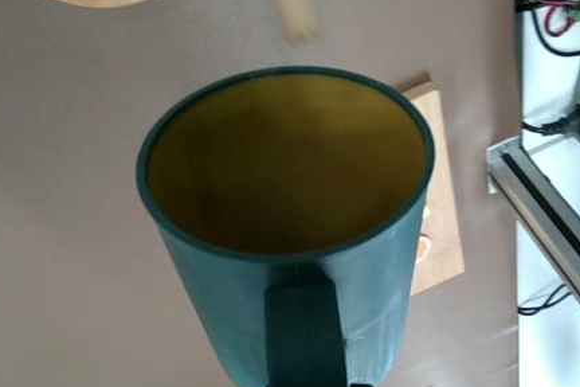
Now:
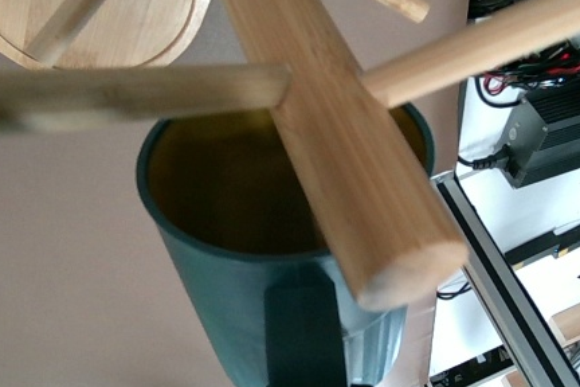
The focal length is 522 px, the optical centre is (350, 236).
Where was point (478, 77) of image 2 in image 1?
[535, 10]
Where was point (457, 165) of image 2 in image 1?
[523, 132]
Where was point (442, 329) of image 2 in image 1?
[528, 358]
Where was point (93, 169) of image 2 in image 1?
[112, 124]
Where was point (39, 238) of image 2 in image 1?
[66, 211]
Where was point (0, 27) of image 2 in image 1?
out of view
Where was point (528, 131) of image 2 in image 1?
out of view
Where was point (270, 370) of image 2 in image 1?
on the gripper
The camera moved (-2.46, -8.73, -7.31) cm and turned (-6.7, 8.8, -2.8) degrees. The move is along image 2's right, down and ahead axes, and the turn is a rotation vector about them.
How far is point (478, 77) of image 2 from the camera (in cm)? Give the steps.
Match in image 1: (535, 10)
Lens distortion: small
With the camera's turn undone = (535, 10) rotated by (6.7, -8.8, 2.8) degrees = (469, -47)
Shift in y = -47 - 77 = -124 px
Pixels from centre = -47 - 236 = -283 px
Depth = (focal length * move down - pixels from centre * move ahead) / shift = (522 * (-8.73) - (-283) * (-7.31)) / (-124) = (-4557.06 - 2068.73) / (-124) = -6625.79 / (-124) = 53.4 cm
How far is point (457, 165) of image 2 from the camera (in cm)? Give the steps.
Match in image 1: (523, 132)
Lens distortion: small
With the camera's turn undone = (523, 132) rotated by (6.7, -8.8, 2.8) degrees = (448, 79)
Shift in y = 79 - 165 = -86 px
Pixels from centre = 79 - 236 = -157 px
Depth = (focal length * move down - pixels from centre * move ahead) / shift = (522 * (-8.73) - (-157) * (-7.31)) / (-86) = (-4557.06 - 1147.67) / (-86) = -5704.73 / (-86) = 66.3 cm
